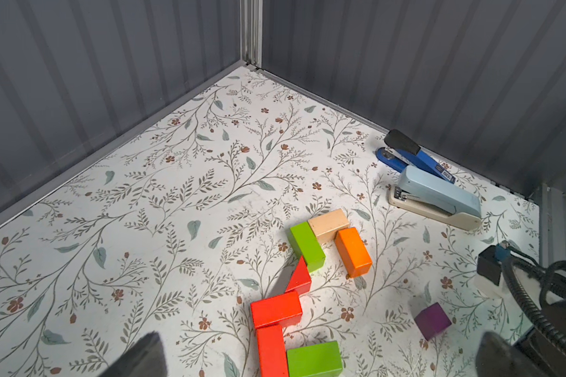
- does the gripper need to shift right to line up with the orange block at [355, 257]
Write 1 for yes and 0 for no.
- 1
- Estimate the sideways and vertical offset of the green block at [314, 362] from the gripper's line of sight. I need it in cm.
- 0.5 cm left / 25.6 cm down
- Operator check: the red block at [279, 310] left or right of TCP?
- Left
- How far ahead of the fingertips is the orange block at [355, 257], measured along the gripper's pointing direction? I need it in cm.
- ~28.5 cm
